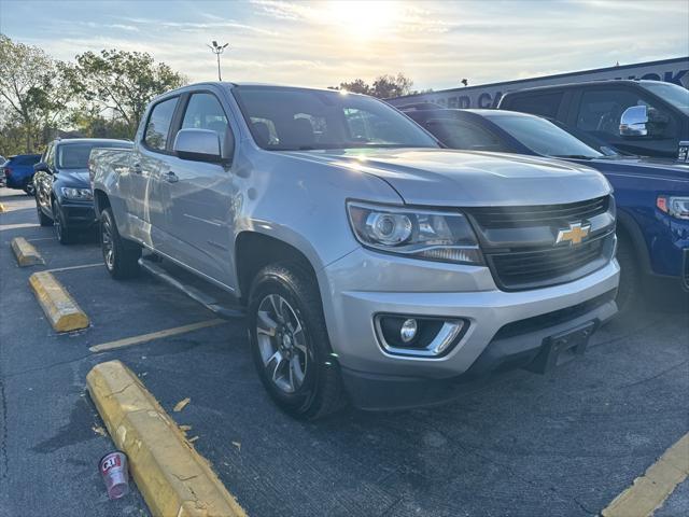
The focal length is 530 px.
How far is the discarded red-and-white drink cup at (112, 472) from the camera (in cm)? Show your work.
Edge pixels: (110, 452), (121, 498)
Physical size ~ 20.8 cm
Size in pixels = sqrt((121 - 110)**2 + (498 - 452)**2) = 47 px
Distance from the camera = focal length * physical size / size in pixels = 530 * 20.8 / 47 = 234.6 cm
